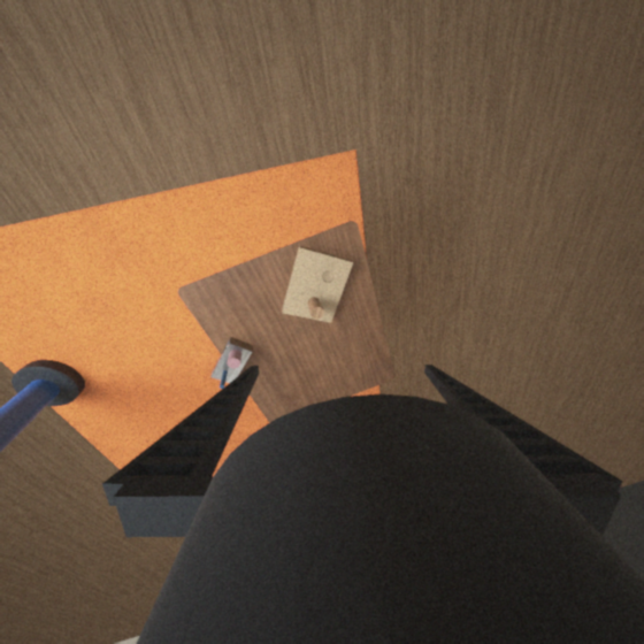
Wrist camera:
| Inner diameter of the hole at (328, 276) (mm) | 22 |
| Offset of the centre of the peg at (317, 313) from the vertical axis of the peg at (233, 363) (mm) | 171 |
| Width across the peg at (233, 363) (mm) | 22 |
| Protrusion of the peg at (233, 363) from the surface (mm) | 25 |
